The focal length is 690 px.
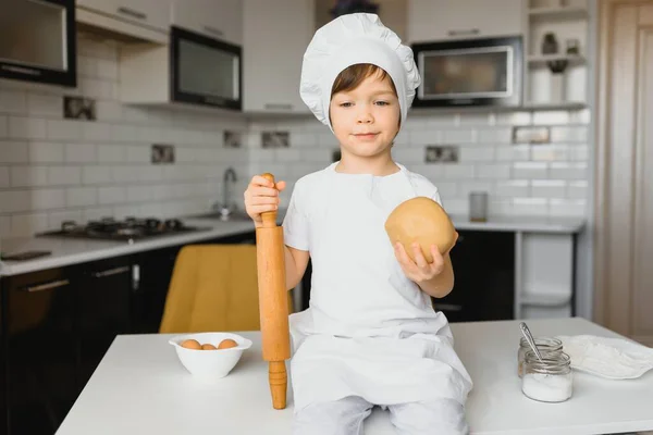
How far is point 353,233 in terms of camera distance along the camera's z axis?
1.21 m

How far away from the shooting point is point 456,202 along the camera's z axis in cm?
443

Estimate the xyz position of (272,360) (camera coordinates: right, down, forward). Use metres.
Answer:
(-0.09, 0.24, 1.13)

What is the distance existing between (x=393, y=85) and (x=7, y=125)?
2.11 m

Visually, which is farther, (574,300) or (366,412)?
(574,300)

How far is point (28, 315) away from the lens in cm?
226

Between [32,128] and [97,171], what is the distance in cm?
48

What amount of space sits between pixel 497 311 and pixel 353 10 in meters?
1.96

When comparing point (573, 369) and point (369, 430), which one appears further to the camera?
point (573, 369)

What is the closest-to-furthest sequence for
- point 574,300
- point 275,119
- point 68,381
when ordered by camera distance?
point 68,381 < point 574,300 < point 275,119

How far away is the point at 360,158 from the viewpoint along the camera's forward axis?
1.27m

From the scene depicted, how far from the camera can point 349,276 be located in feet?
3.91

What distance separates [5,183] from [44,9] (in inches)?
28.5

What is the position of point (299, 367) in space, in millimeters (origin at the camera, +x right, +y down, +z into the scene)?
(-44, 245, 1131)

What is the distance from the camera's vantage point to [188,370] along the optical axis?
134 centimetres

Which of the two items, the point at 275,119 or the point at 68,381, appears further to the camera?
the point at 275,119

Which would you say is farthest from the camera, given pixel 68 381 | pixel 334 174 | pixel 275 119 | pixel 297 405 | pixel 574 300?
pixel 275 119

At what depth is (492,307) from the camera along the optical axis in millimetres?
3900

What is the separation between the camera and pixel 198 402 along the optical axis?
119 centimetres

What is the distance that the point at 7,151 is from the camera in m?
2.79

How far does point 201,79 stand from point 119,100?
0.46 m

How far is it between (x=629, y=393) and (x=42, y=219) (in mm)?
2533

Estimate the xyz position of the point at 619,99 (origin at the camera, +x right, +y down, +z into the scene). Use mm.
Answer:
(1740, -700, 4090)
